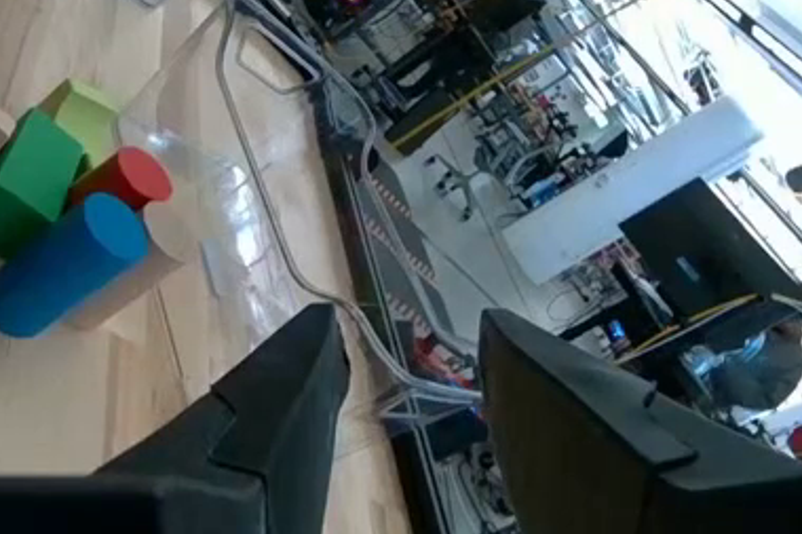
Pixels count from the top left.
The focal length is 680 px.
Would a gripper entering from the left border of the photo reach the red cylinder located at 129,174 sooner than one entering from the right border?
yes

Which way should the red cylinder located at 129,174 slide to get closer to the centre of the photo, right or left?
right

